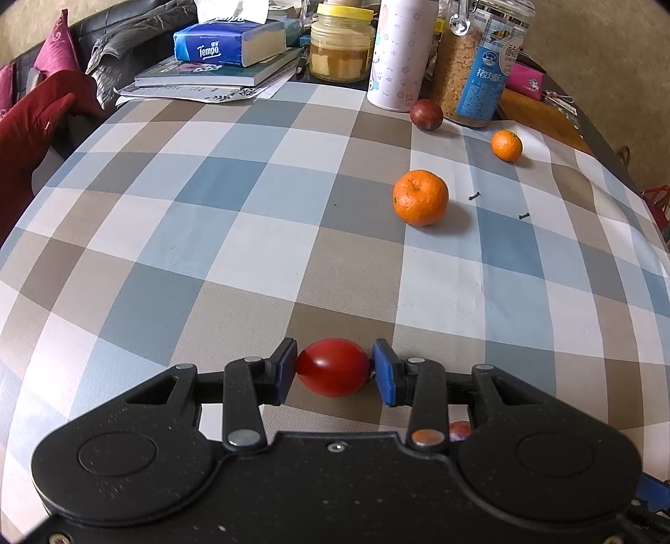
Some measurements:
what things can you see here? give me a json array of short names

["black gripper", "red tomato-like fruit", "orange citrus fruits", "dark reddish round fruit", "checked tablecloth", "patterned bottle", "jar with yellow lid", "clear jar with blue label", "blue tissue pack", "books"]

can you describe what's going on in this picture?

a black gripper is holding a shiny red fruit that looks like a small tomato over a table with a blue, brown and white checked cloth. two orange citrus fruits and a dark reddish round fruit sit further back. behind them are some jars, a patterned bottle and a tissue pack on top of some books.

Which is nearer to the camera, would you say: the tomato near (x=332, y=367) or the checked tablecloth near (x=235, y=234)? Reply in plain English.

The tomato is the nearer one.

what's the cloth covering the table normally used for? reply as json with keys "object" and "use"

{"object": "tablecloth", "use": "covering a table to protect it from spills and scratches and make it look nice"}

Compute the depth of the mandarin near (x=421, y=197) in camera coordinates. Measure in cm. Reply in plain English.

It's 21.1 centimetres away.

